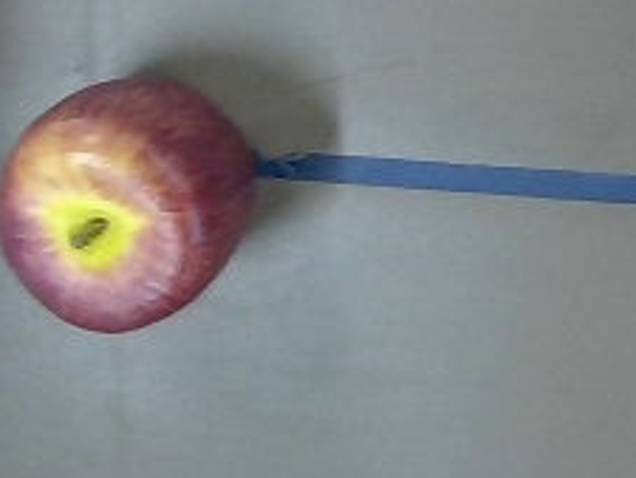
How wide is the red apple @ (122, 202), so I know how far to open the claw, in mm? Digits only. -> 78
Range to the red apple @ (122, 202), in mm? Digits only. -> 394
